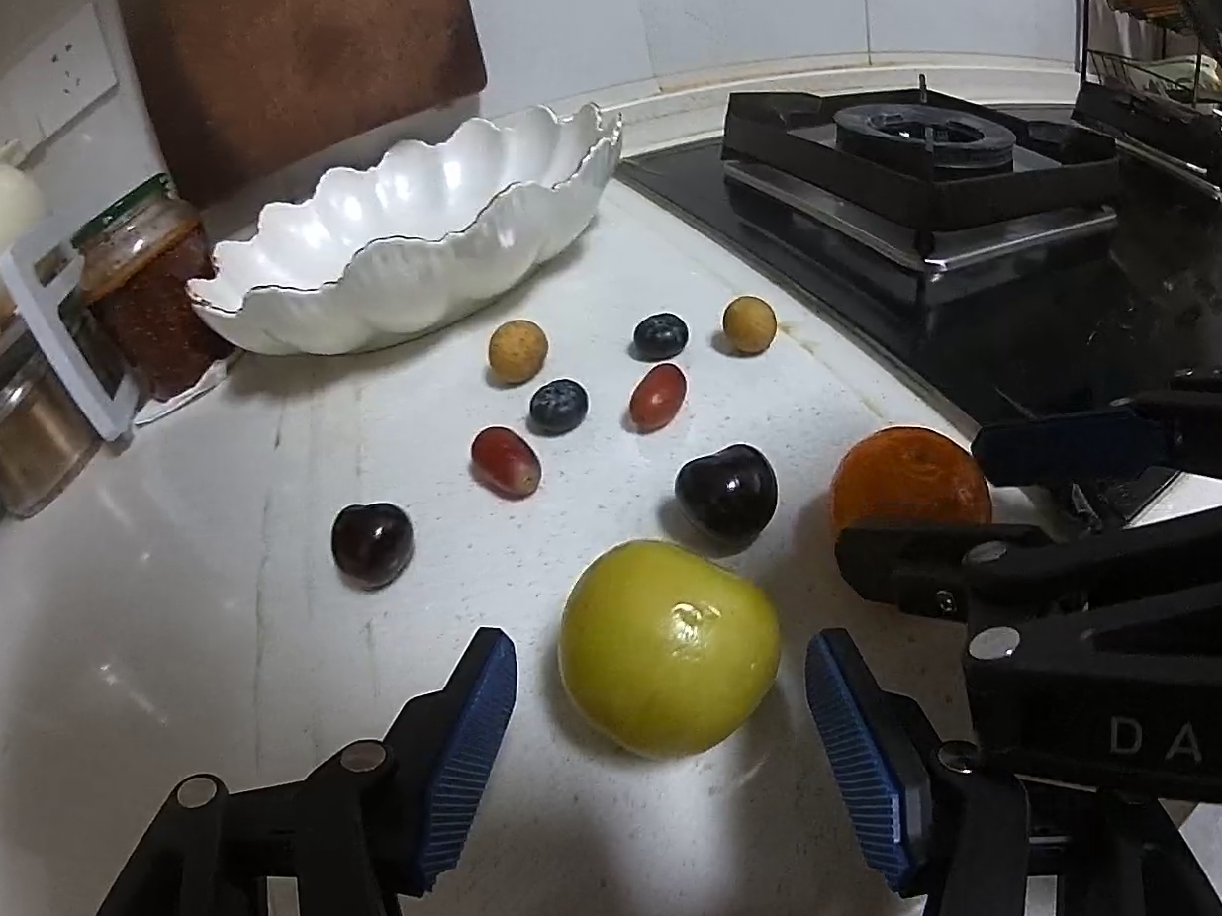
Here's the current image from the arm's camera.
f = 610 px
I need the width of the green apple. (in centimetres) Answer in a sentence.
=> The green apple is roughly 4.6 cm across.
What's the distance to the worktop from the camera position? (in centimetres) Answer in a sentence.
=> The z-distance from the camera to the worktop is 17.8 cm.
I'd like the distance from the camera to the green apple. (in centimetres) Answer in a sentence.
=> In this image, the depth of the green apple is roughly 11.4 cm.
